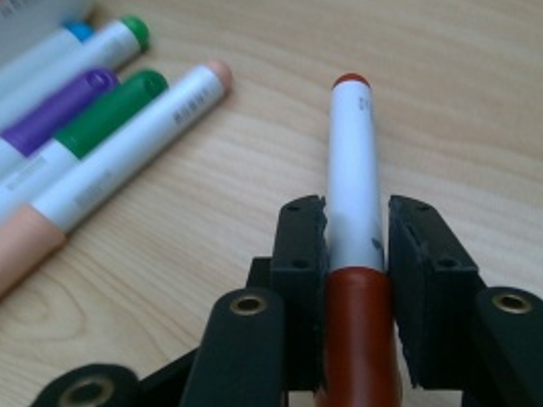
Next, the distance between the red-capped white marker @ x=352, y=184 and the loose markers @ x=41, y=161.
From the red-capped white marker @ x=352, y=184 to the loose markers @ x=41, y=161 it is 109 mm.
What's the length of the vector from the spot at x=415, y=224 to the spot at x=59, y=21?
The distance from the spot at x=415, y=224 to the spot at x=59, y=21 is 182 mm.
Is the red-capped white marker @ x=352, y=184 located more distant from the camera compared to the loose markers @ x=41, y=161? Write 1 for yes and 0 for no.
0
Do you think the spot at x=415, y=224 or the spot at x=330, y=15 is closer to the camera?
Out of the spot at x=415, y=224 and the spot at x=330, y=15, closest to the camera is the spot at x=415, y=224.
